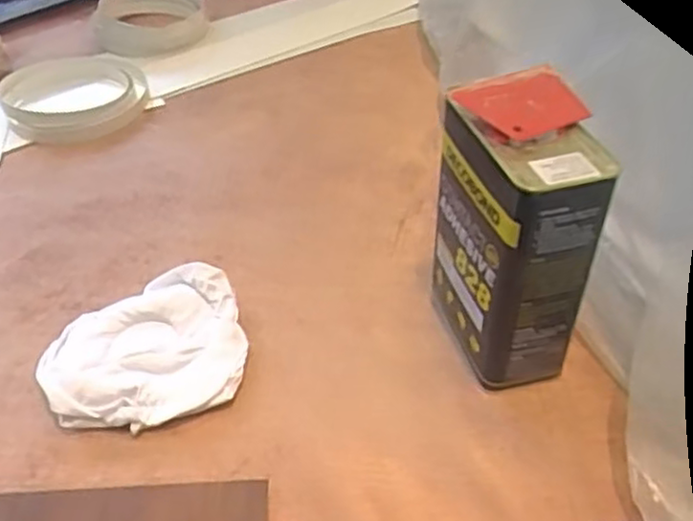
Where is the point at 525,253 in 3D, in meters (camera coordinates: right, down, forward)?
(0.142, -0.006, 0.564)

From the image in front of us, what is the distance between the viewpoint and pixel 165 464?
0.64 meters

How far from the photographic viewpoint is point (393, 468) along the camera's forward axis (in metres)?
0.63

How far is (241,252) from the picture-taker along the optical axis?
33.19 inches

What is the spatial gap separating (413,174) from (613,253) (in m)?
0.31

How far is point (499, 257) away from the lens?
592 millimetres

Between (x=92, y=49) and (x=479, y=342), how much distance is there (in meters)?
0.89

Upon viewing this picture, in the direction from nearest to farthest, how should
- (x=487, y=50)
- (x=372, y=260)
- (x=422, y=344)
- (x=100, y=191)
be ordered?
(x=422, y=344)
(x=372, y=260)
(x=100, y=191)
(x=487, y=50)

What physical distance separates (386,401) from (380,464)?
0.235 feet

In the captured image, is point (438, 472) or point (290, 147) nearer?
point (438, 472)

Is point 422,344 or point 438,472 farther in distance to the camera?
point 422,344

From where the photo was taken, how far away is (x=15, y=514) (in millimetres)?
576

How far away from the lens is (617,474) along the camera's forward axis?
2.014ft

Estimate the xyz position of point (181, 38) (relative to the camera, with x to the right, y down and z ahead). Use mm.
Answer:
(-279, -375, 1200)

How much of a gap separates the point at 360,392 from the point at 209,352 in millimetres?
156

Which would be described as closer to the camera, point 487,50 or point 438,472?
point 438,472

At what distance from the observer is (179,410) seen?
2.173 feet

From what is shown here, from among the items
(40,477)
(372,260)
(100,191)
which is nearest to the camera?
(40,477)

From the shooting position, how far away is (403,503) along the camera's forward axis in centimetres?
60.0

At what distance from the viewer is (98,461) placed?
0.64 m

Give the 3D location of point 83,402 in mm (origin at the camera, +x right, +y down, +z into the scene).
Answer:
(-243, 132, 657)

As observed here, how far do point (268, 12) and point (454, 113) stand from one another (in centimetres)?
76.9

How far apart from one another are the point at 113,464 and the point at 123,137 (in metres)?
0.54
